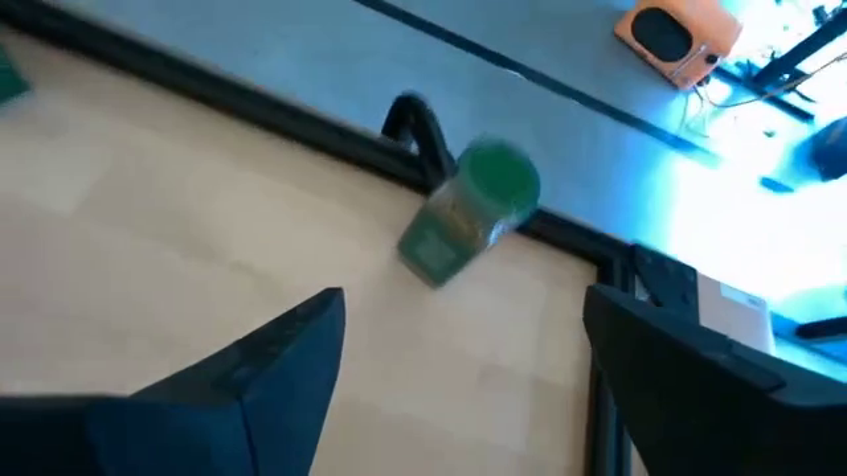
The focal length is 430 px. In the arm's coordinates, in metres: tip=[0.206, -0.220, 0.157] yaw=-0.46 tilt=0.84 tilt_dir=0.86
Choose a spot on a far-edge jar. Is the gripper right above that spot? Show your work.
Far-edge jar: pixel (471, 210)
Going straight down, the gripper lands at: (365, 386)
Offset right in the image ≈ 0.034 m
Offset up in the image ≈ 0.074 m
Image right, in the arm's axes = (cos(yaw), sin(yaw)) = (cos(-0.46), sin(-0.46)) = (0.896, -0.444)
Image up, in the arm's axes = (-sin(yaw), cos(yaw)) = (0.444, 0.896)
Move = offset right × image right + offset up × image up = 0.034 × (0.896, -0.444) + 0.074 × (0.444, 0.896) = (0.063, 0.051) m
Goal = tip + move = (0.206, -0.220) + (0.063, 0.051) = (0.269, -0.169) m
Distance to move = √(0.063² + 0.051²) = 0.081 m
Lined up (within 0.02 m)? 0.081 ≥ 0.02, so no
